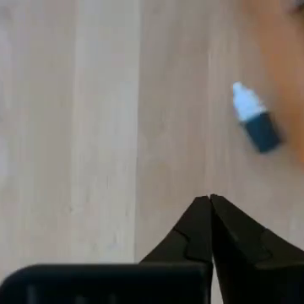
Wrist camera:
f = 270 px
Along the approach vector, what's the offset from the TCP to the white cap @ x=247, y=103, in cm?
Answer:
9.2
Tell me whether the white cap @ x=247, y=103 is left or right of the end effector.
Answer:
right
